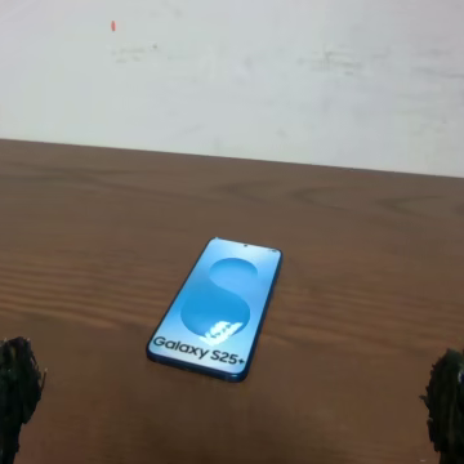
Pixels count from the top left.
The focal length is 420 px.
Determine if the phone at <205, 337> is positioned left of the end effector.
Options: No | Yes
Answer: Yes
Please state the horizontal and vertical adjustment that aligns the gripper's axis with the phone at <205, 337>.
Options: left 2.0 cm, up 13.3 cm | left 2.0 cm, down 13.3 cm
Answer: left 2.0 cm, down 13.3 cm
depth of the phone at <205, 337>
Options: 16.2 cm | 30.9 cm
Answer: 30.9 cm
